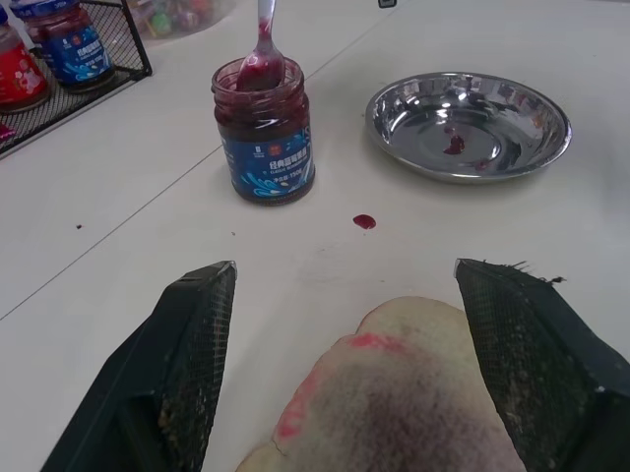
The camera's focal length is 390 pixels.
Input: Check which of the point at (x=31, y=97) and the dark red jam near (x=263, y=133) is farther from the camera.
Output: When the point at (x=31, y=97) and the dark red jam near (x=263, y=133) are compared by camera distance, the farther is the point at (x=31, y=97).
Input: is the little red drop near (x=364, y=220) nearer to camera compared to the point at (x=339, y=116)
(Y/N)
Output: Y
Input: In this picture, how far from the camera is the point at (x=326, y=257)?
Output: The point at (x=326, y=257) sits 23.4 cm from the camera.
